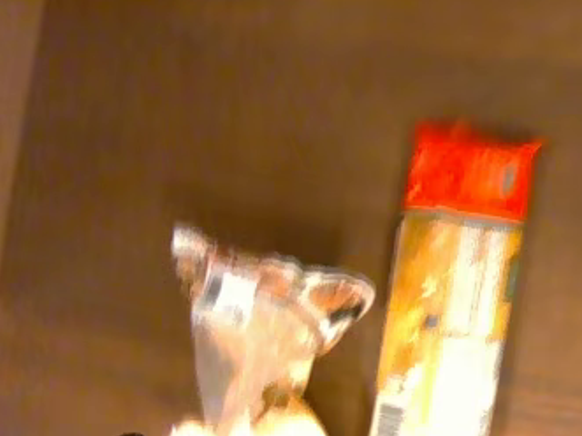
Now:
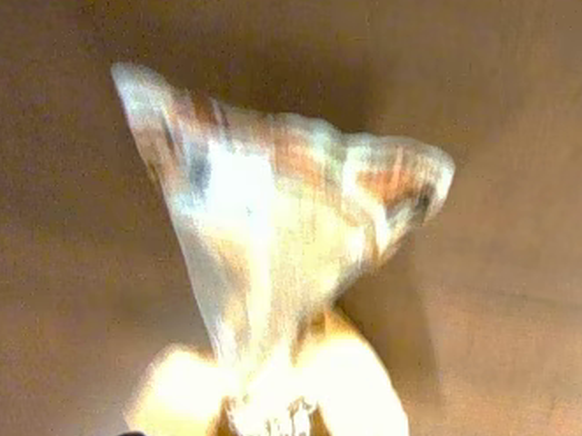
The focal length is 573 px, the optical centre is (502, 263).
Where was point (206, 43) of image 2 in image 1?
[241, 211]
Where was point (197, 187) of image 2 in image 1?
[209, 300]
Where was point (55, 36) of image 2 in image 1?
[154, 209]
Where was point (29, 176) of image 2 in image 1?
[122, 299]
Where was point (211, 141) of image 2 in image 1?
[221, 271]
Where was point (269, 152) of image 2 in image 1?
[255, 278]
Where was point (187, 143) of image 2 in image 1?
[206, 272]
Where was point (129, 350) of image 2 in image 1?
[163, 427]
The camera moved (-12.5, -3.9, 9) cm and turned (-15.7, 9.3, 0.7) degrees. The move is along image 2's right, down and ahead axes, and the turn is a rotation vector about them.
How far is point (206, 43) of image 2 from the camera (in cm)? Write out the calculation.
Same point in image 1: (241, 211)
Lens distortion: small
Without the rotation = (241, 211) rotated by (15.7, -9.3, -0.7) degrees = (92, 34)
Shift in x = 92 - 206 = -114 px
Pixels from centre = 92 - 502 = -410 px
Depth = (focal length * move right - pixels from centre * move ahead) / shift = (573 * (-12.5) - (-410) * 9) / (-114) = (-7162.5 - (-3690)) / (-114) = -3472.5 / (-114) = 30.5 cm
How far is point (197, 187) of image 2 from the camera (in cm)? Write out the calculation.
Same point in image 1: (209, 300)
Lens distortion: small
Without the rotation = (209, 300) rotated by (15.7, -9.3, -0.7) degrees = (71, 141)
Shift in x = 71 - 197 = -126 px
Pixels from centre = 71 - 502 = -431 px
Depth = (focal length * move right - pixels from centre * move ahead) / shift = (573 * (-12.5) - (-431) * 9) / (-126) = (-7162.5 - (-3879)) / (-126) = -3283.5 / (-126) = 26.1 cm
